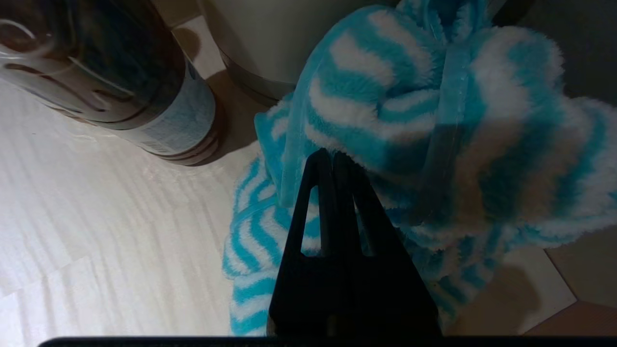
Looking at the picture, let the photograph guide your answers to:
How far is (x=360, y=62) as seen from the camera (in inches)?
4.89

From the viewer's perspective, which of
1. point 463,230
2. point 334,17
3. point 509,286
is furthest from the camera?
point 509,286

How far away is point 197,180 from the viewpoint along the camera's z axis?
0.860 feet

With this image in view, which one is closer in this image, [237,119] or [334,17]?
[334,17]

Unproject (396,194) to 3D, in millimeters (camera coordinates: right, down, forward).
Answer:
(37, 9, 129)

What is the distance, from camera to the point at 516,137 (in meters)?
0.11

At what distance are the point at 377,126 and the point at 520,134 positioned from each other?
5.0 cm

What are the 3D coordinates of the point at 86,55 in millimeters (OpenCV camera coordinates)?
(-88, -47, 121)

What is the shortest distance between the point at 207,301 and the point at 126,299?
65 mm

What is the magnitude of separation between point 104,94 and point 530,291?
31.0 cm

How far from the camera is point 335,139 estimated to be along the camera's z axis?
133 millimetres

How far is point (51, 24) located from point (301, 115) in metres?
0.10

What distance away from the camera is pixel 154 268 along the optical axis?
24.7 cm

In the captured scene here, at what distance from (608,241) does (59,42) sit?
0.961ft

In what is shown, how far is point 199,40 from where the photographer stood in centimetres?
28.9

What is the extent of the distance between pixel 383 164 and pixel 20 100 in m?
0.34

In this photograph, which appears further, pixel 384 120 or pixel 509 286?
pixel 509 286

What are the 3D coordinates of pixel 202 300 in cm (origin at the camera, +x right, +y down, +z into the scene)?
(-8.3, 9.9, 24.0)

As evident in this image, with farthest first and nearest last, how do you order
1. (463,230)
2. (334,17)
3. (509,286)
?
(509,286) > (334,17) > (463,230)

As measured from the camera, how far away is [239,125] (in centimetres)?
27.0

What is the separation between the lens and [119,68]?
136 millimetres

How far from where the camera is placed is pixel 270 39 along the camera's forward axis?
179 mm

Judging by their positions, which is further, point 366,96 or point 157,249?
point 157,249
